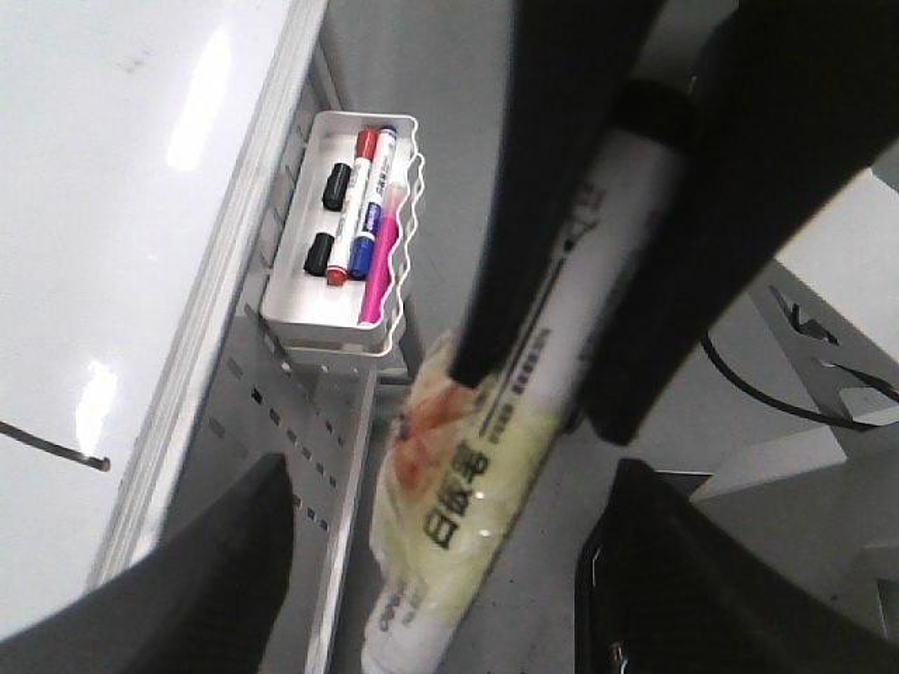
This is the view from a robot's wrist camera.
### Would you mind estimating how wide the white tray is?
95 millimeters

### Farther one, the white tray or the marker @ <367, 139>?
the marker

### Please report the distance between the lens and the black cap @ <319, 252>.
515 millimeters

